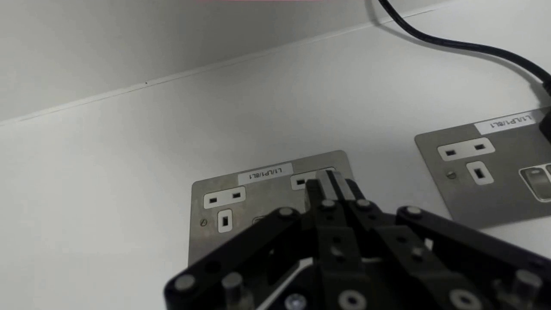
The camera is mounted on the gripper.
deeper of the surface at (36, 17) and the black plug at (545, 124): the surface at (36, 17)
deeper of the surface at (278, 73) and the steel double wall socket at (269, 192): the surface at (278, 73)
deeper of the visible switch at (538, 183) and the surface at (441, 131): the surface at (441, 131)
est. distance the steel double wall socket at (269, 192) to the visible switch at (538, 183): 19.8 cm
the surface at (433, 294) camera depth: 7.0 cm
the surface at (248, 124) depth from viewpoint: 30.5 cm
